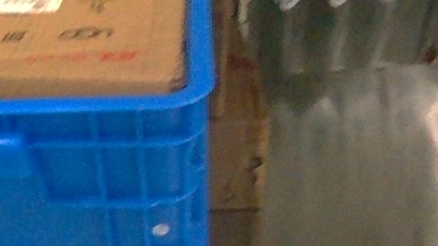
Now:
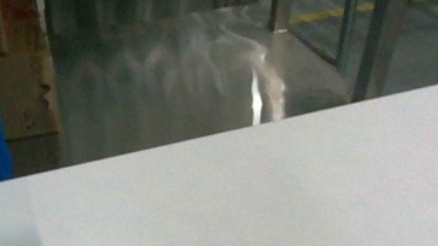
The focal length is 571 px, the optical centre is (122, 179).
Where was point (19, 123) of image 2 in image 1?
[216, 194]
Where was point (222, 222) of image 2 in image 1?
out of view
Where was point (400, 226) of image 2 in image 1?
out of view
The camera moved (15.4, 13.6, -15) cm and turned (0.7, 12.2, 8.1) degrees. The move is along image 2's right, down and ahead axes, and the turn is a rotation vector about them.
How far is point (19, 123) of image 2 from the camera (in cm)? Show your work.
Same point in image 1: (216, 194)
Lens distortion: small
With the camera's turn undone = (216, 194) rotated by (-0.7, -12.2, -8.1) degrees = (96, 196)
Disparity in x = 96 - 19 = 77 px
Pixels from centre = 96 - 122 = -26 px
Depth = (focal length × move right - pixels from centre × move ahead) / disparity = (571 × 15.4 - (-26) × (-15)) / 77 = (8793.4 - 390) / 77 = 8403.4 / 77 = 109.1 cm
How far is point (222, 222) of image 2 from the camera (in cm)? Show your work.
Same point in image 1: out of view, so can't triangulate
Depth by eye ≈ 52.4 cm
